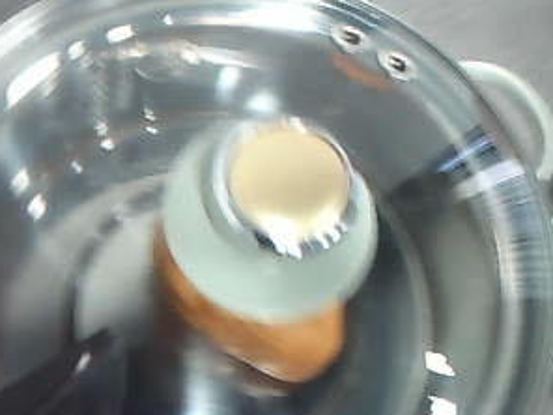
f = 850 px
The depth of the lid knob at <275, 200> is 26.5 centimetres.
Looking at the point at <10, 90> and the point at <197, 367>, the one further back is the point at <197, 367>.
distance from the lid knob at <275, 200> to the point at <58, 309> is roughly 16.9 centimetres
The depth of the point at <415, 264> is 42.8 centimetres.
